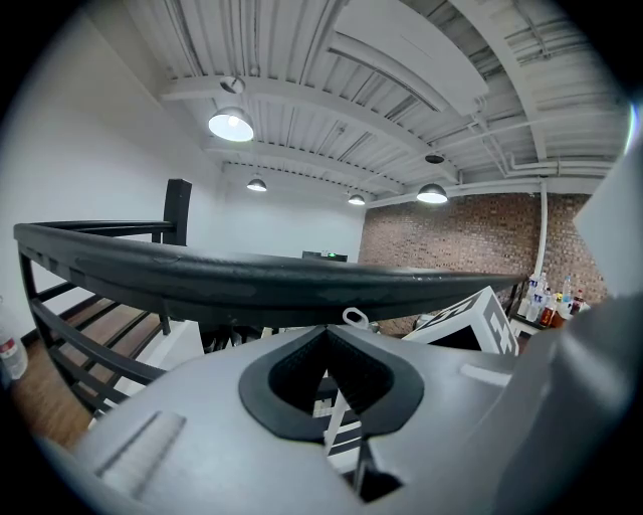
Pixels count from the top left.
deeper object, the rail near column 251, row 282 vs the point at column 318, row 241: point at column 318, row 241
